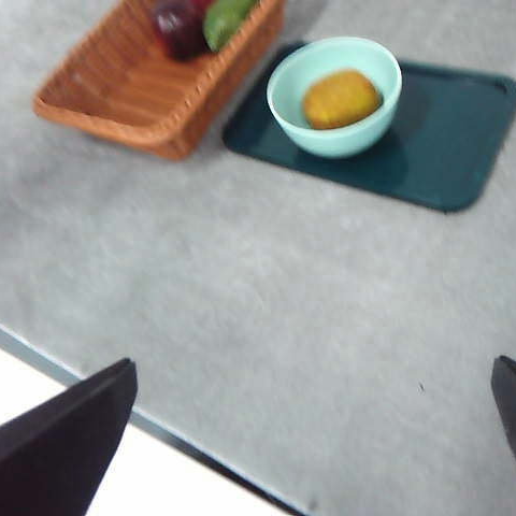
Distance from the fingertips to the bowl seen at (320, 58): 41.3 cm.
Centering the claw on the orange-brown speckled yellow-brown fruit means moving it 2.8 cm right and 4.8 cm up.
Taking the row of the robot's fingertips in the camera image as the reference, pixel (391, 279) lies above it.
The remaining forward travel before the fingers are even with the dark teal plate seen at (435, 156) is 34.1 cm.
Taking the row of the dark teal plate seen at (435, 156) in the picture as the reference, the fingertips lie below it.
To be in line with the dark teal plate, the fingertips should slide 11.1 cm right.
